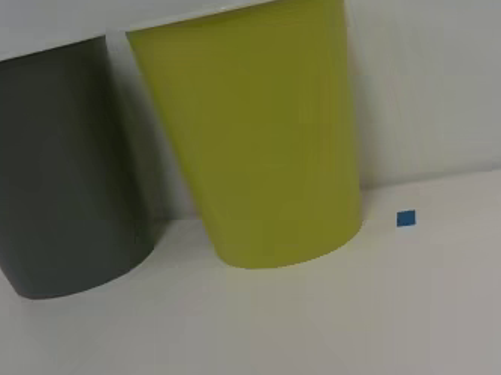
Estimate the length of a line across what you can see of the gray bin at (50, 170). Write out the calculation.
Physical span ~ 22.5 cm
Edges: (10, 60), (94, 287)
Apparent span = sqrt((94 - 10)**2 + (287 - 60)**2) = 242 px
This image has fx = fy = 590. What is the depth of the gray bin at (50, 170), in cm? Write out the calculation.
Depth = focal length * physical span / apparent span = 590 * 22.5 / 242 = 54.9 cm
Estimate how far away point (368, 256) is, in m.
0.54
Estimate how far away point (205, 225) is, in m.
0.58
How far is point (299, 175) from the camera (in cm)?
51.6
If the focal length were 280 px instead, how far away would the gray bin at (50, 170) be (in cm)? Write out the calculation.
Depth = focal length * physical span / apparent span = 280 * 22.5 / 242 = 26.0 cm
